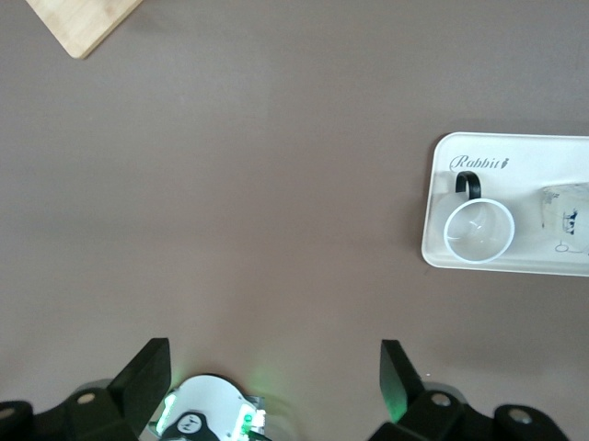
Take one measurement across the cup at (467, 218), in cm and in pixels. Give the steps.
Physical size: about 11.5 cm
Edges: (446, 196), (501, 254)
Size in the image = sqrt((501 - 446)^2 + (254 - 196)^2) = 80 px
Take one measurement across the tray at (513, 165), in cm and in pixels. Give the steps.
Physical size: about 22.4 cm
Edges: (504, 271), (509, 134)
Size in the image = sqrt((509 - 504)^2 + (271 - 134)^2) = 137 px
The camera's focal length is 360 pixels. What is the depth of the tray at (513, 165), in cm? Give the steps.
Distance = focal length * physical size / size in the image = 360 * 22.4 / 137 = 58.9 cm
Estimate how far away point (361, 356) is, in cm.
67.0
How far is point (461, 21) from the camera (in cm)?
50.6
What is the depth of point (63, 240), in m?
0.663
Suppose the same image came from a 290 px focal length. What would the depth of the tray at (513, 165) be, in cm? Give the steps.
Distance = focal length * physical size / size in the image = 290 * 22.4 / 137 = 47.4 cm
